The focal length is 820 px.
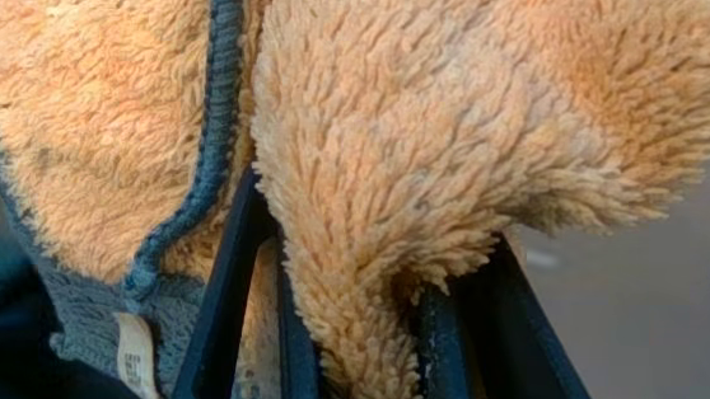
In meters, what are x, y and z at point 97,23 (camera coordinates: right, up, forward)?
(-0.036, 0.024, 0.110)

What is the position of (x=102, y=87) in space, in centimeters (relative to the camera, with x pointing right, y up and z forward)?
(-3.6, 1.6, 11.2)

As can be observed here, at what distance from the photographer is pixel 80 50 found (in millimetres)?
112

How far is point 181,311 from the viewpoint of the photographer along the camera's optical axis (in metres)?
0.126

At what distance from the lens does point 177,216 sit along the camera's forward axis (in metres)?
0.114

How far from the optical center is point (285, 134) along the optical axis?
9.4cm

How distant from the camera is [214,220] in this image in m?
0.114

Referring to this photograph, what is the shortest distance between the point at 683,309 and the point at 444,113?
422mm

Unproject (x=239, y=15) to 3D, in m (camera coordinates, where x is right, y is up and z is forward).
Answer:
(-0.014, 0.022, 0.099)

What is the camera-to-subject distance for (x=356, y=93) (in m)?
0.093

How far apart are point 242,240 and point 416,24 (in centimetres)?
3.4

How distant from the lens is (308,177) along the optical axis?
9.3cm

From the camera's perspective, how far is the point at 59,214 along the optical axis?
0.397 ft

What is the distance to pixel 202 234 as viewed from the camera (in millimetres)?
117

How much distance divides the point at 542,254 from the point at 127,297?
0.388 meters
